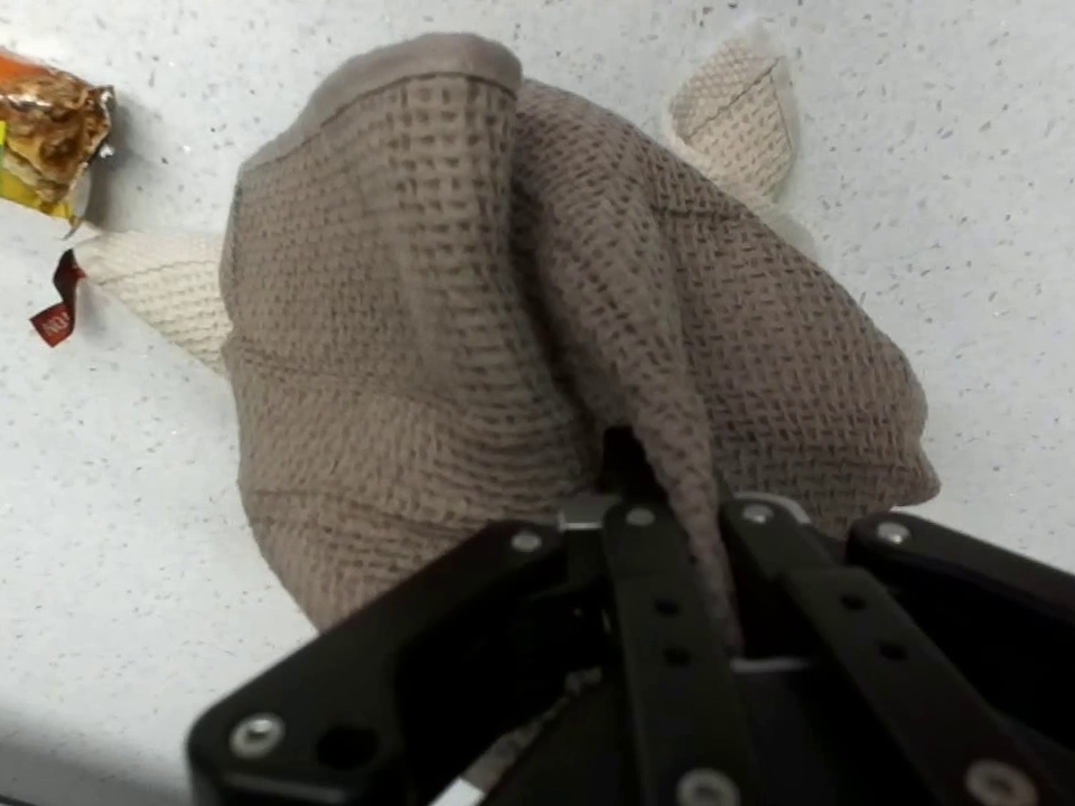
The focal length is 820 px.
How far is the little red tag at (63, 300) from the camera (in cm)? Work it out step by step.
Physical size ≈ 2.9 cm
Edge pixels: (44, 341), (80, 267)
Size in the image = √((80 − 44)² + (341 − 267)²) = 82 px
Depth = focal length × physical size / size in the image = 820 × 2.9 / 82 = 29.0 cm
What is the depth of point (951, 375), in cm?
32.9
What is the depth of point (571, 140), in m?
0.163
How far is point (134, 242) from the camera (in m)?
0.283
